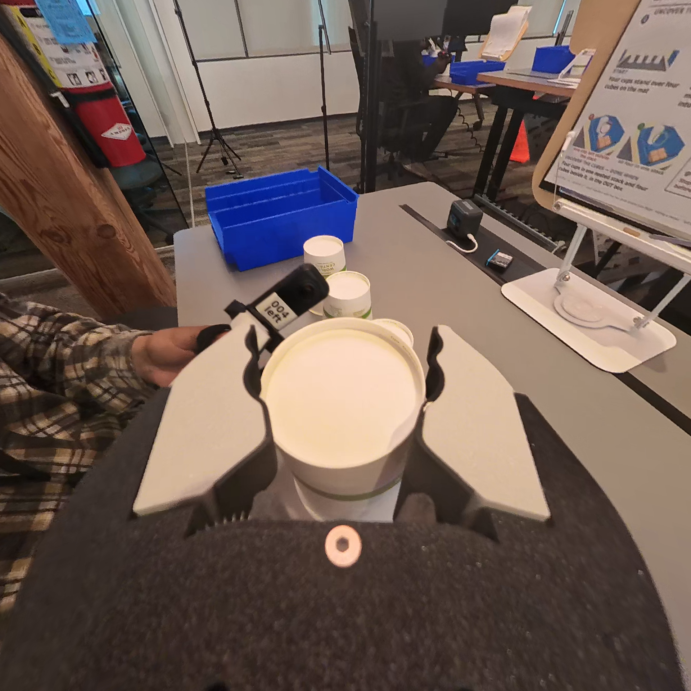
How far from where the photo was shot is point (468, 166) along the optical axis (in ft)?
10.163

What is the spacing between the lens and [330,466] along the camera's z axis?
88mm

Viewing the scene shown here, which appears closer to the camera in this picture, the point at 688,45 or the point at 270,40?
the point at 688,45

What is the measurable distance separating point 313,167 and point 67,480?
11.663 ft

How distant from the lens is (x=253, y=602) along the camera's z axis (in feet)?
0.140

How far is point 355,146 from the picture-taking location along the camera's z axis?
12.041 ft

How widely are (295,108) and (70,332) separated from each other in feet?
17.495

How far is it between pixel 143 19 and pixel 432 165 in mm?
3535

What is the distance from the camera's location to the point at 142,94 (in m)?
3.515

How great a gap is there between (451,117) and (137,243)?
2591 mm

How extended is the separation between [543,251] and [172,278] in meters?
1.982

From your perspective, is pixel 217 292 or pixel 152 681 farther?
pixel 217 292

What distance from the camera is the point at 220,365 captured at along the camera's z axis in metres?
0.096

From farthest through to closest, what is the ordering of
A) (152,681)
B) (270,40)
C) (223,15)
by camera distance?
(270,40), (223,15), (152,681)

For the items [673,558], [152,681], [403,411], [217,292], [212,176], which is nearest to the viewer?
[152,681]

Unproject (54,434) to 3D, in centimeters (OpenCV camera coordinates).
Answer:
(-35.0, 10.7, 34.8)

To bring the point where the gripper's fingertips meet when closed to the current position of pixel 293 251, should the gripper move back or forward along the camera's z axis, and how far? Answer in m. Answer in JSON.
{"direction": "forward", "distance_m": 0.478}

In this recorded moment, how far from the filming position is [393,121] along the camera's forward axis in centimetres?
221.3

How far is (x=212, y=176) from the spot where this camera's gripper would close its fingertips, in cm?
374.0

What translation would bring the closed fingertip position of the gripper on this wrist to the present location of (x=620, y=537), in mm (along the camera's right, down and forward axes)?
(52, 46, -89)

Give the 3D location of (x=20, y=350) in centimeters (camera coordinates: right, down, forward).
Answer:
(-40.9, 0.7, 36.5)

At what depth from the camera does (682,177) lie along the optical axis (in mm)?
320

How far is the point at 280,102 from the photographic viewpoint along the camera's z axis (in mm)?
4253

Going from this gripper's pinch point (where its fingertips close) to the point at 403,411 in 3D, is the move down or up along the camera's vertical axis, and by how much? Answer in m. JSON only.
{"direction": "down", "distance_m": 0.032}

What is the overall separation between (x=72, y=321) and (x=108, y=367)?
123 mm

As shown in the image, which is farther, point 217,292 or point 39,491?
point 217,292

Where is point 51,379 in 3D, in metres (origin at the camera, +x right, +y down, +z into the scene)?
(-0.398, 0.046, 0.393)
